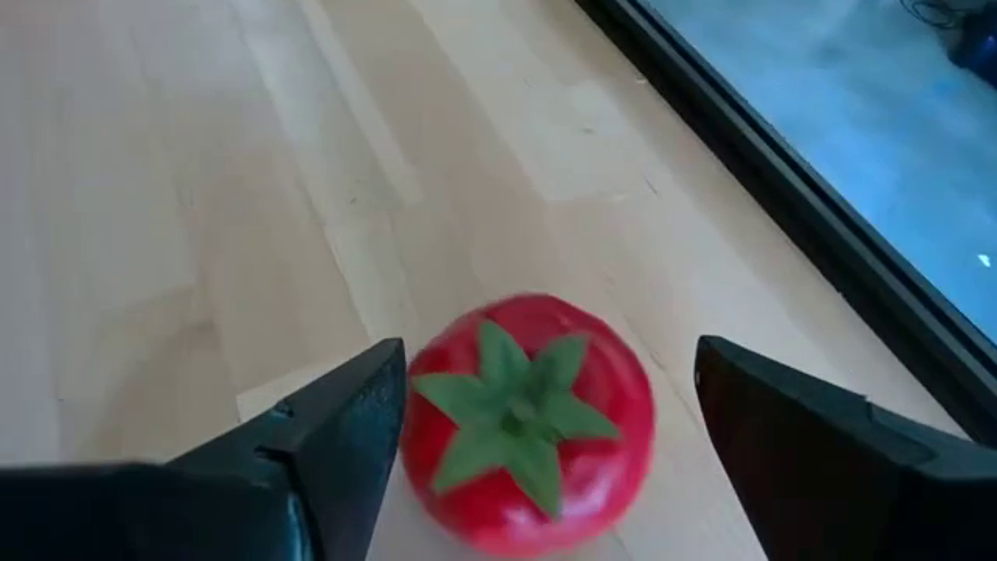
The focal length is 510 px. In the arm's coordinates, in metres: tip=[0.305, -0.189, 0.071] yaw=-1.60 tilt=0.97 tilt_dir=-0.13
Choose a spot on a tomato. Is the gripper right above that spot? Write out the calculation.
Tomato: at (522, 412)
Going straight down, the gripper lands at: (533, 386)
Gap right in the image ≈ -0.003 m
Gap up in the image ≈ -0.007 m
Image right, in the arm's axes = (cos(yaw), sin(yaw)) = (cos(-1.60), sin(-1.60)) = (-0.029, -1.000)
Image up, in the arm's axes = (-sin(yaw), cos(yaw)) = (1.000, -0.029)
Move = gap right * image right + gap up * image up = -0.003 * (-0.029, -1.000) + (-0.007) * (1.000, -0.029) = (-0.007, 0.003) m
Goal = tip + move = (0.305, -0.189) + (-0.007, 0.003) = (0.298, -0.186) m
Distance to move = sqrt((-0.007)^2 + 0.003^2) = 0.008 m
Lined up (within 0.02 m)? 0.008 < 0.02, so yes
